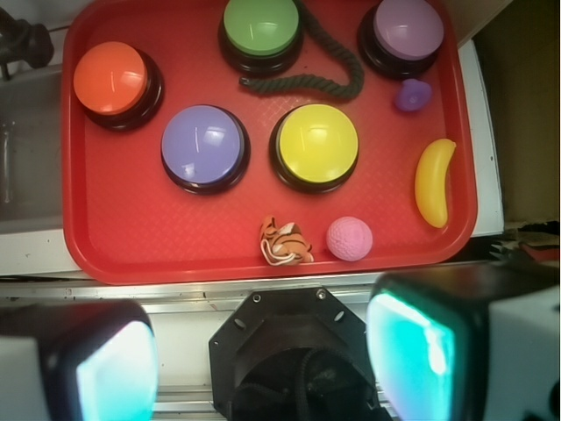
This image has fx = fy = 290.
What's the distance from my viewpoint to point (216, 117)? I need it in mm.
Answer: Looks like 256 mm.
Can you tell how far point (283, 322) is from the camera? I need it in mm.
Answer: I'd estimate 246 mm.
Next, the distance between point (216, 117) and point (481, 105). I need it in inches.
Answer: Roughly 11.4 in.
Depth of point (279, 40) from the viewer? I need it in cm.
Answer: Somewhere near 26.6 cm.
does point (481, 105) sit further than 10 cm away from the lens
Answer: Yes
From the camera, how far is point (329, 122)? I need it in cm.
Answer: Approximately 25.4 cm.
